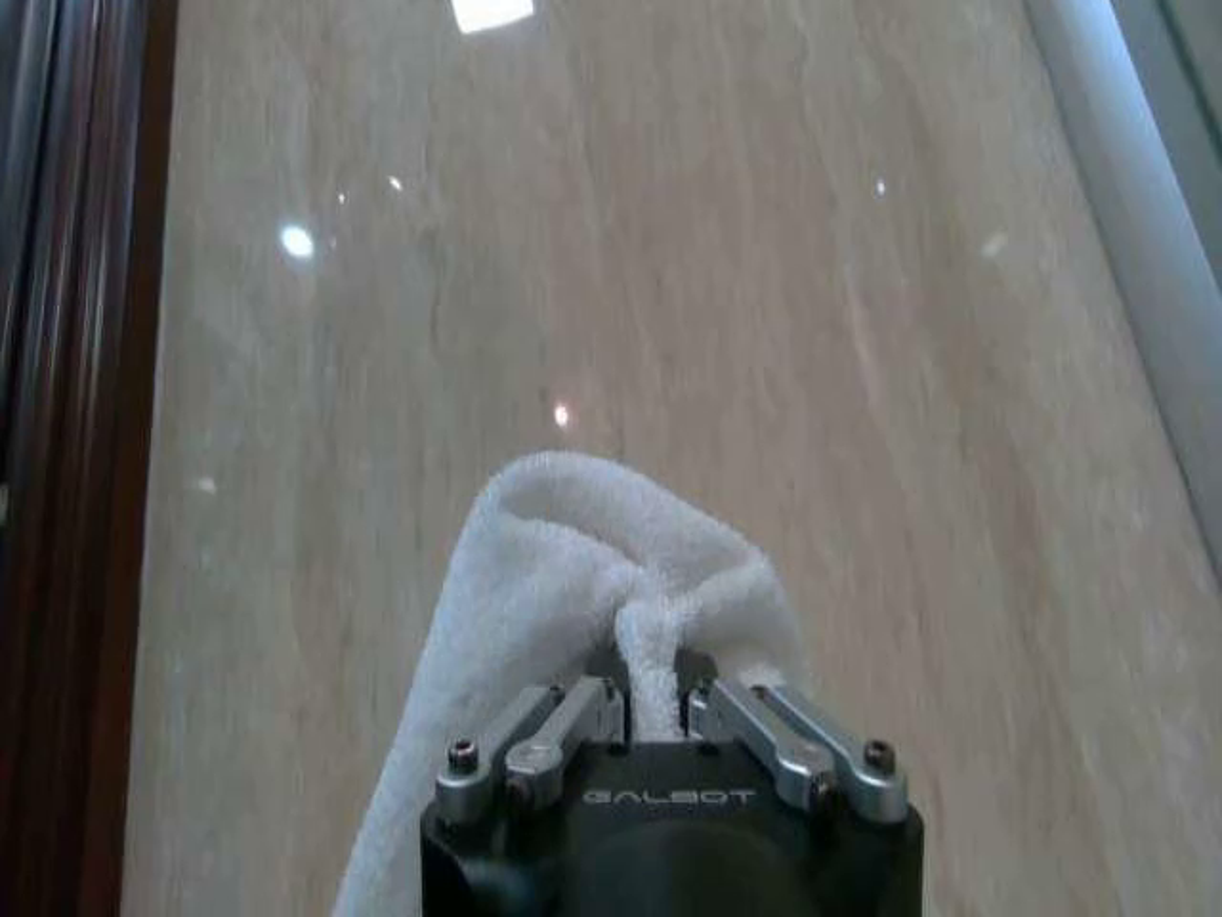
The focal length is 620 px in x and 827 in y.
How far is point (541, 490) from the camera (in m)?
0.241
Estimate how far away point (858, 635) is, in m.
0.279
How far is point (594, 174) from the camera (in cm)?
34.6
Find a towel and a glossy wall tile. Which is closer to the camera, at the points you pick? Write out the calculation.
Towel: pixel (571, 553), depth ≈ 22.9 cm
Glossy wall tile: pixel (764, 228), depth ≈ 33.3 cm
Comparison: 22.9 < 33.3
Closer to the camera: towel
